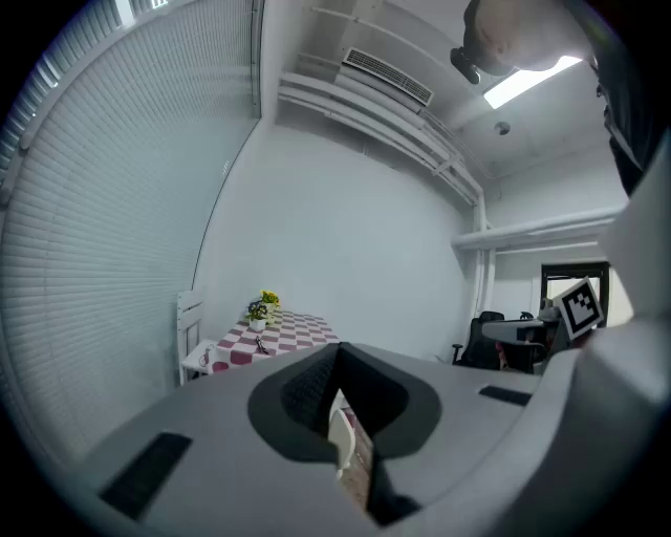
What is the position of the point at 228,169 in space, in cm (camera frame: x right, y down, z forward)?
(-81.8, -75.8, 94.2)

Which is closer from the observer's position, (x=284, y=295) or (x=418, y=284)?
(x=284, y=295)

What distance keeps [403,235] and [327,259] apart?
0.993 m

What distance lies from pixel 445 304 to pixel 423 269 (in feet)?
2.364

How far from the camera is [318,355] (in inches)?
3.52

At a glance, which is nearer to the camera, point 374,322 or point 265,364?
point 265,364

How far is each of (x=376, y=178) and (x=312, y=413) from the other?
208.0 cm

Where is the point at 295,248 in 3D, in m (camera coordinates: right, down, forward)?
(-0.363, -0.187, 1.373)

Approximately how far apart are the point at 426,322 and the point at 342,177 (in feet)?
6.773

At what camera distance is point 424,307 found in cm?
186.6

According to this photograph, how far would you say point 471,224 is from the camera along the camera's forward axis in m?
2.240

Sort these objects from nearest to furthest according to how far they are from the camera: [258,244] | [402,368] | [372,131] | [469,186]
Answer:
[402,368] → [258,244] → [372,131] → [469,186]

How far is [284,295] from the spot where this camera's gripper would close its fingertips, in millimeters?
1307

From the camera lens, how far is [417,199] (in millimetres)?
1927

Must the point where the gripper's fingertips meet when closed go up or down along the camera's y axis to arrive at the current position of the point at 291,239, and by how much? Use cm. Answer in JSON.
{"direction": "up", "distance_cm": 31.6}

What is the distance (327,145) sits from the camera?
60.20 inches

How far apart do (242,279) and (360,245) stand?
114.3 centimetres

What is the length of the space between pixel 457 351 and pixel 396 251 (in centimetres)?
135.7

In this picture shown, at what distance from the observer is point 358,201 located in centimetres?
161.0

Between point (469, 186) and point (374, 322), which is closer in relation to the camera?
point (374, 322)

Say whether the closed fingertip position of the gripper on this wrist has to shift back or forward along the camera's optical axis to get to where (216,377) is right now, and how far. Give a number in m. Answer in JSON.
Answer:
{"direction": "back", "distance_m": 0.055}

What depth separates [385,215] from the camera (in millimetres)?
1719

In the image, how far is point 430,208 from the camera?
6.587ft

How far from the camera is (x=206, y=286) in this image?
1.056m

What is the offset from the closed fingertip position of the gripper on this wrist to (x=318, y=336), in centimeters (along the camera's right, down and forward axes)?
(-11.5, 35.1, 79.4)

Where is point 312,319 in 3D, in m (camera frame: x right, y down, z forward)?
(-0.196, 0.430, 1.301)

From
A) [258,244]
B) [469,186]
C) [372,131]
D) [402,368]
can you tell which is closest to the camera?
[402,368]
